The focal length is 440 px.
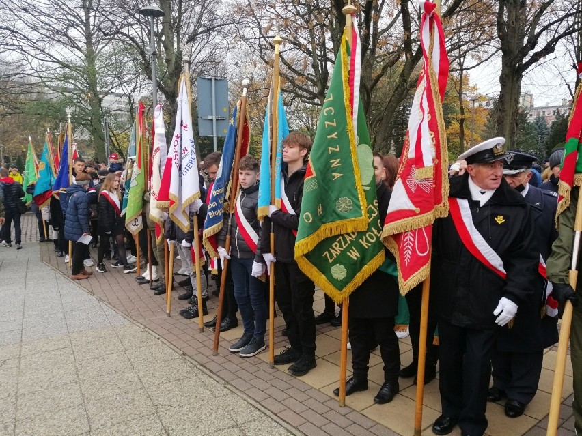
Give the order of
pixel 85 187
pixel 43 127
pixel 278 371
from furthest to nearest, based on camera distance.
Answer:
pixel 43 127
pixel 85 187
pixel 278 371

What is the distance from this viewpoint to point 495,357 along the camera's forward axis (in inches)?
146

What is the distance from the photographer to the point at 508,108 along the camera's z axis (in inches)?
428

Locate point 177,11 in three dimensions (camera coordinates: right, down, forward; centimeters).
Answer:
(-477, -868, 1825)

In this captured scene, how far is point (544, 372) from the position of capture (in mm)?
4191

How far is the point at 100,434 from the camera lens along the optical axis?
11.0 feet

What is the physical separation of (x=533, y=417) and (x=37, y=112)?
878 inches

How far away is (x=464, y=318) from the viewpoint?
3.02 metres

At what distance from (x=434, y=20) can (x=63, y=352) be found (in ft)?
16.2

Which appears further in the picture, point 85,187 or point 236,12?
point 236,12

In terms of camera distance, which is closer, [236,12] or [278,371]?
[278,371]

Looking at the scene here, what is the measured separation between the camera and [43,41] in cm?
1892

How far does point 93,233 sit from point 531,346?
31.4ft

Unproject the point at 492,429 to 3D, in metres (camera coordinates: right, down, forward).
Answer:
(1.52, 1.60, 3.28)

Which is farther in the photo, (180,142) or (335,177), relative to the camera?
(180,142)

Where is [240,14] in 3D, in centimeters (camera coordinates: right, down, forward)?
(-167, -669, 1430)

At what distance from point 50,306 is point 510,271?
6.41 m

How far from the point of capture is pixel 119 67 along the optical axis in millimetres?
19250

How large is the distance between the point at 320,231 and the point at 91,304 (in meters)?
4.69

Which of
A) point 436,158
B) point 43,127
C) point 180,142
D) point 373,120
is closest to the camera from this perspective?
point 436,158

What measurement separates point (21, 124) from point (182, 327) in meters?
23.7

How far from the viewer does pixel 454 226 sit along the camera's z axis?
3074mm

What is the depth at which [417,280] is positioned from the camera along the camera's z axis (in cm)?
306
